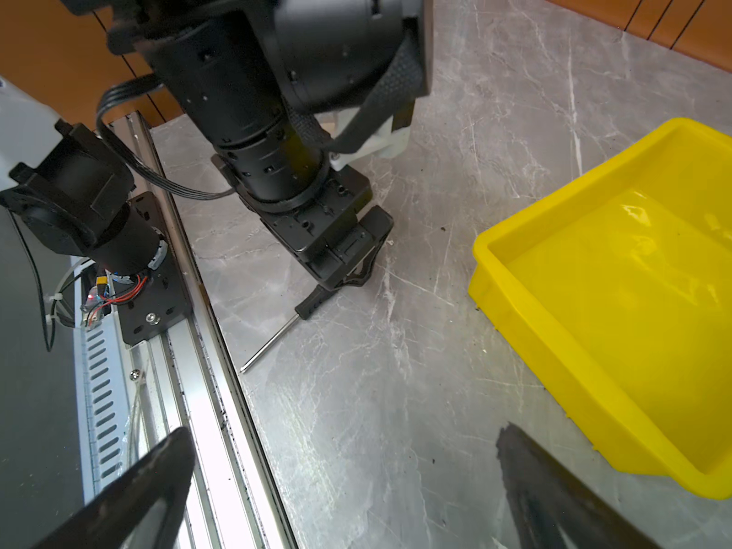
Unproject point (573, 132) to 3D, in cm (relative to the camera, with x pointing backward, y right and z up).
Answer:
(-40.3, 26.0, 16.7)

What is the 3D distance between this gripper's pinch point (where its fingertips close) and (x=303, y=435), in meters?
0.18

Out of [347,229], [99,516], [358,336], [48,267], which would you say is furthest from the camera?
[48,267]

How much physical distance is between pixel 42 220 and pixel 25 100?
0.08 m

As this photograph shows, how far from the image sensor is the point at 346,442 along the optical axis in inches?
9.86

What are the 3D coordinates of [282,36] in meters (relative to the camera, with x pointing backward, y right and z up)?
(-0.108, -0.031, 0.080)

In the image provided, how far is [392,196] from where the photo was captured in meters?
0.37

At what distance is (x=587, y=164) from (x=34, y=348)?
643 mm

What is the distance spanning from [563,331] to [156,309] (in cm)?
36.1

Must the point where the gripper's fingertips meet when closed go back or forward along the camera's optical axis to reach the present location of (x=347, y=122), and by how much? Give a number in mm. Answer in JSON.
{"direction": "forward", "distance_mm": 41}

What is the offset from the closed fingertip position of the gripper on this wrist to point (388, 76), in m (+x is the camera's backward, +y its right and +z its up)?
(-0.019, 0.013, 0.118)

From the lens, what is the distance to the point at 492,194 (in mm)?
364

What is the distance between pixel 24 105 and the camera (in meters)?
0.21

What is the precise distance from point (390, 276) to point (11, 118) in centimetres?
31.7

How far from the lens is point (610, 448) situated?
0.22 metres

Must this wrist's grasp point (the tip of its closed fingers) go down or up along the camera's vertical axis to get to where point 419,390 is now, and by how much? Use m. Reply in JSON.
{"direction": "down", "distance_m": 0.042}

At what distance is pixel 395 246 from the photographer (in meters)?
0.34

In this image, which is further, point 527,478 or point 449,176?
point 449,176

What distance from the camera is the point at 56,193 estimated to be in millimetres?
224

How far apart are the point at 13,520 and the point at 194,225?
11.39 inches

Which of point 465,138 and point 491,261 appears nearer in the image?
point 491,261

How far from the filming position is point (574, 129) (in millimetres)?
405

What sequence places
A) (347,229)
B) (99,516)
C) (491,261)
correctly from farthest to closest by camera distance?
(491,261)
(347,229)
(99,516)

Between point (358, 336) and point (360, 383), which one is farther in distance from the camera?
point (358, 336)

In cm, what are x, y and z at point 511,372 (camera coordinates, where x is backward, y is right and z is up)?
(-26.9, 12.2, -7.7)

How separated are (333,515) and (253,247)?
254 millimetres

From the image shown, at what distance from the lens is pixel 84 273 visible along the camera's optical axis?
336 mm
